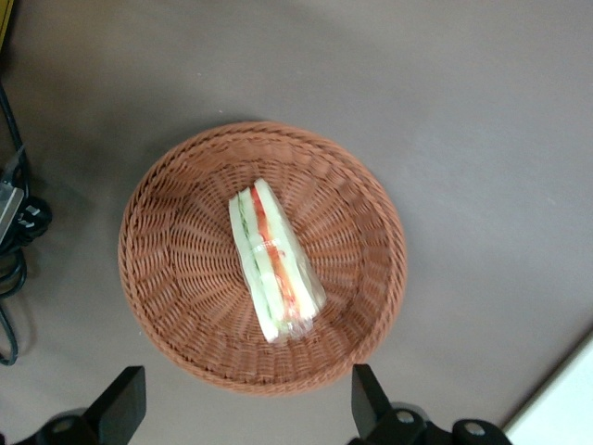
viewer distance to the point at [360, 223] ... 15.0 in
depth of the point at [228, 66] ... 14.4 in
d_depth(the point at [292, 406], the point at [302, 133]) ... 5.3 in
